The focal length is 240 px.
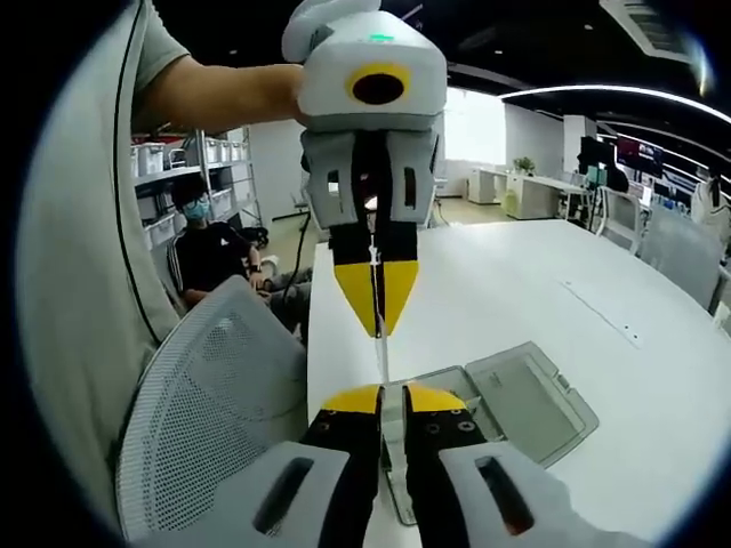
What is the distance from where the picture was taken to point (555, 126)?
389.3 centimetres

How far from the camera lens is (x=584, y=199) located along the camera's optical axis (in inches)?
116.15

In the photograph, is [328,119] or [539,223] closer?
[328,119]

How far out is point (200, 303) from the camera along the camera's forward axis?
23.4 cm

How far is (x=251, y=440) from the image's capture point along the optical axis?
20.9cm

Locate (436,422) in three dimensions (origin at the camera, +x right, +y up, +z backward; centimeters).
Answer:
(1.9, -5.3, -7.5)

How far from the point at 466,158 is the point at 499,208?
4.049 ft

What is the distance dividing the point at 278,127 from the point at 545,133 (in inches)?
229.56

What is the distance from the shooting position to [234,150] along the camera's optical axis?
2835 millimetres

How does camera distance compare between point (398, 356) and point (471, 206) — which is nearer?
point (398, 356)

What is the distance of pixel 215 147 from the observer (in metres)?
2.26

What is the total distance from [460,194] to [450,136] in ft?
4.14

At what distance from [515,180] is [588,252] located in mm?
3496

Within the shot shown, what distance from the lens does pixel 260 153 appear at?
3.58 metres

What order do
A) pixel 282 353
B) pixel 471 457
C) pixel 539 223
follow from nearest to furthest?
pixel 471 457, pixel 282 353, pixel 539 223

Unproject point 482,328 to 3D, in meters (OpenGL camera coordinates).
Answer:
(0.170, -0.086, -0.385)

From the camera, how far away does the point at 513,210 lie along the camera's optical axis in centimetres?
358.5
